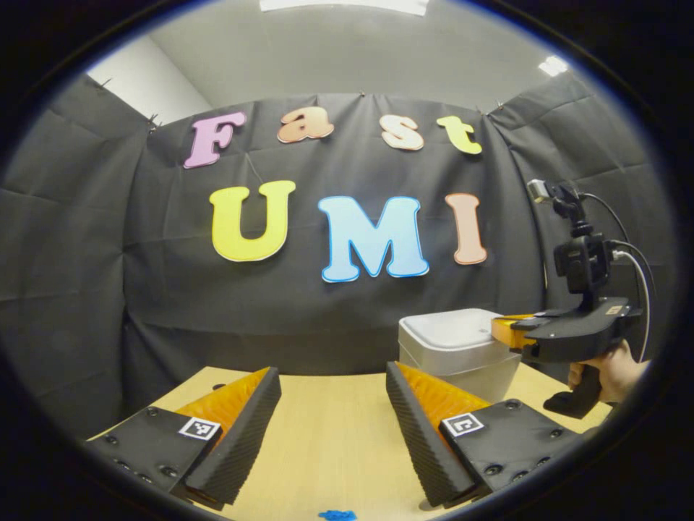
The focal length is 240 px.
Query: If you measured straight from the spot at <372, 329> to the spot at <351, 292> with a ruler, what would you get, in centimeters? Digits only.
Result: 19
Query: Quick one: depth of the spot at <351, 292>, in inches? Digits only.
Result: 35
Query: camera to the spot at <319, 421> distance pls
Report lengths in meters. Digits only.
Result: 0.48
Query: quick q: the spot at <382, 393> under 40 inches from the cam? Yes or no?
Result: Yes.
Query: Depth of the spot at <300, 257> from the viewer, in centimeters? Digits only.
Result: 89
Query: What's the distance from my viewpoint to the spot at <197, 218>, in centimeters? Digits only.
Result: 87
